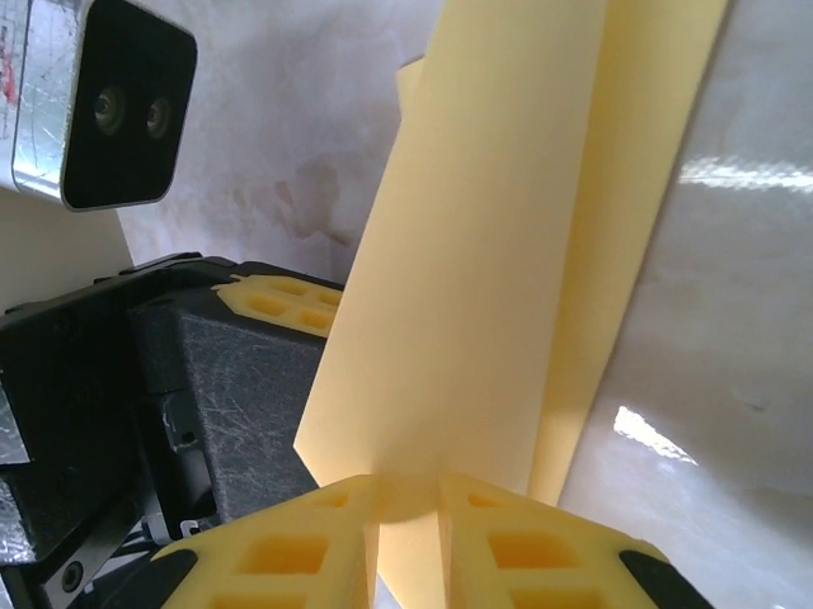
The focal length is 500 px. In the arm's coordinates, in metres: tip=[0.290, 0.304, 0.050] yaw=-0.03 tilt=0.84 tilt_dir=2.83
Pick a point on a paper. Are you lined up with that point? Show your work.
Paper: at (427, 386)
Spot straight below the gripper: (412, 497)
Offset right in the image ≈ -0.001 m
Offset up in the image ≈ 0.021 m
Image right, in the arm's axes = (cos(yaw), sin(yaw)) = (cos(-0.03), sin(-0.03)) = (1.000, -0.030)
Image up, in the arm's axes = (-sin(yaw), cos(yaw)) = (0.030, 1.000)
Move = offset right × image right + offset up × image up = -0.001 × (1.000, -0.030) + 0.021 × (0.030, 1.000) = (0.000, 0.021) m
New position = tip + move = (0.290, 0.304) + (0.000, 0.021) = (0.290, 0.325) m
Distance to move = √(0.000² + 0.021²) = 0.021 m
Lined up (within 0.02 m)? 0.021 ≥ 0.02, so no
